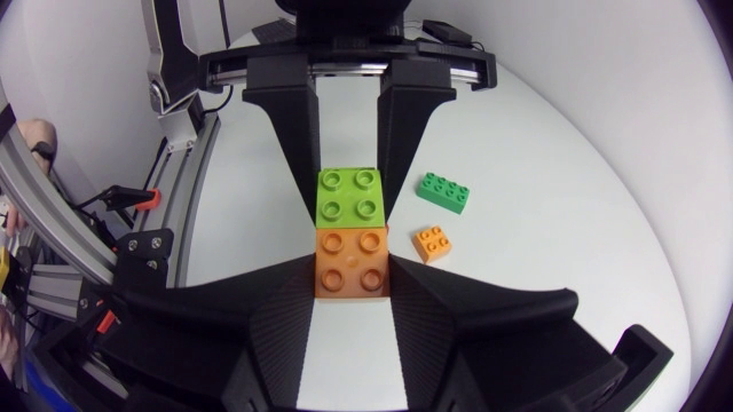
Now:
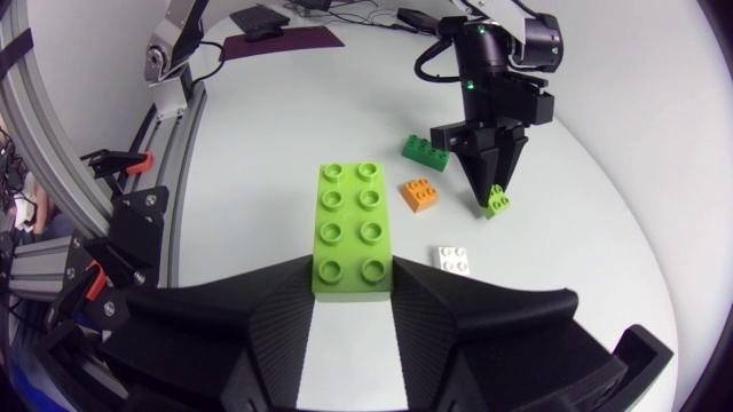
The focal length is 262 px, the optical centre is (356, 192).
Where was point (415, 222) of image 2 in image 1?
hidden
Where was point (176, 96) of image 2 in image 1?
[186, 128]
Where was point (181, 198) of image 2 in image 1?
[188, 238]
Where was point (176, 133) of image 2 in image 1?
[185, 168]
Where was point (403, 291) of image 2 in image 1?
on the gripper
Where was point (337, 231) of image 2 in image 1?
moved
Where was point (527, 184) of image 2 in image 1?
[551, 224]
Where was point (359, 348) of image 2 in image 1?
[350, 402]
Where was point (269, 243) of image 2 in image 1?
hidden
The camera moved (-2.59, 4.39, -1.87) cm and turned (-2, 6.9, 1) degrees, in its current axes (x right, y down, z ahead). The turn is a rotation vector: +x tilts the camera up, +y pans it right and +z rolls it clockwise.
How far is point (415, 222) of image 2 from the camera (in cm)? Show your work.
Same point in image 1: hidden, so can't triangulate
Depth ≈ 29.2 cm
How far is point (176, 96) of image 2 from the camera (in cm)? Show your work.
Same point in image 1: (186, 128)
Lens distortion: too large to triangulate
Depth ≈ 31.5 cm
